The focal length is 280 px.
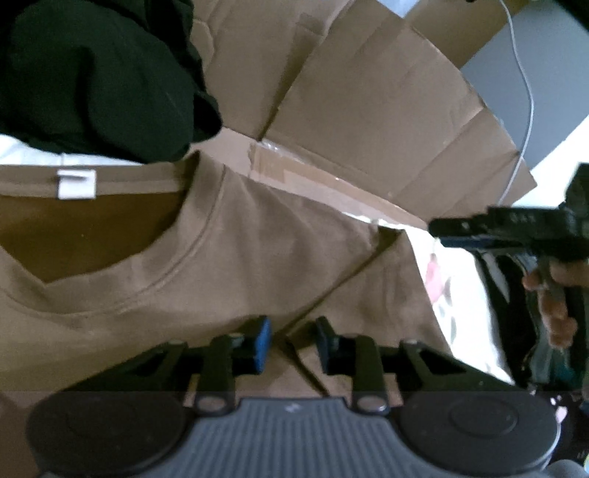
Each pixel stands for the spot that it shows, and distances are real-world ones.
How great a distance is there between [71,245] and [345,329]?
18.2 cm

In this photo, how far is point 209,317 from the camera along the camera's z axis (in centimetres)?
14.2

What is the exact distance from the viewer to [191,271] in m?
0.145

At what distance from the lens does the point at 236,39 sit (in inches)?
8.25

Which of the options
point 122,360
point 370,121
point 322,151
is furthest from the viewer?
point 322,151

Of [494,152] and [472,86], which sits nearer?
[472,86]

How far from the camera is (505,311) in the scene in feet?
1.257

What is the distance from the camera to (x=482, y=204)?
1.287 feet

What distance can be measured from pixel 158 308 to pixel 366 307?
146 mm

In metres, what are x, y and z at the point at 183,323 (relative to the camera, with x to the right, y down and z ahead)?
(-0.057, 0.033, 0.132)

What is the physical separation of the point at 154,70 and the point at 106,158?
83 millimetres

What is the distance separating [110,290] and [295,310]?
112 mm

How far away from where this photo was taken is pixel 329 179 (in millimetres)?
342

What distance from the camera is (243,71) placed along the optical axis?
240mm

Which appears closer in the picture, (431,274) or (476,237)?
(476,237)

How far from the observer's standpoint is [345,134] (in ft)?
0.993

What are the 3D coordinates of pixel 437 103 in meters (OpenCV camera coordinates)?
(0.173, -0.187, 0.253)

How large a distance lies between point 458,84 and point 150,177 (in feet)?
1.091

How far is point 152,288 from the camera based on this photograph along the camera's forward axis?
0.417ft

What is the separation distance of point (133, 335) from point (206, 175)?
0.114m

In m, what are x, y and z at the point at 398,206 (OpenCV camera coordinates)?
(0.171, -0.086, 0.409)

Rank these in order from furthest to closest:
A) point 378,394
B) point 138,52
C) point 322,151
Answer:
1. point 322,151
2. point 138,52
3. point 378,394

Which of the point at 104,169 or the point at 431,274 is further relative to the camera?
the point at 431,274
